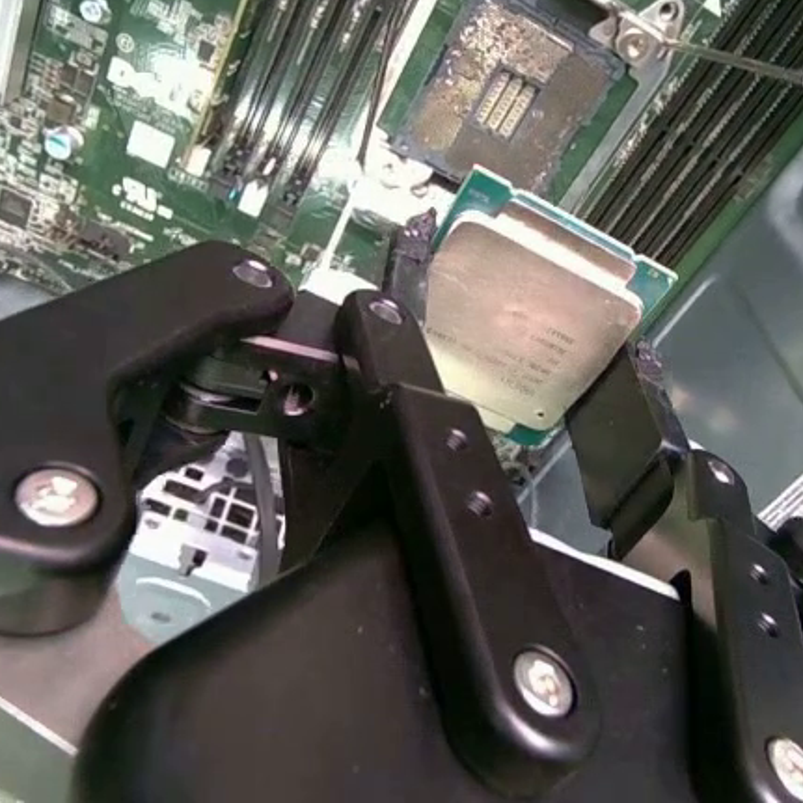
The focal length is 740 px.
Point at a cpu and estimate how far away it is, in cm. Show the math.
Location: (535, 291)
Edges: (428, 264), (608, 363)
Apparent size = √((608 - 428)² + (363 - 264)²) = 205 px
Physical size ≈ 4.2 cm
Depth = focal length × physical size / apparent size = 740 × 4.2 / 205 = 15.2 cm
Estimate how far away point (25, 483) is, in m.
0.061
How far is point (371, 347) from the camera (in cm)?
10.2
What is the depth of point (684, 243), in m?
0.254
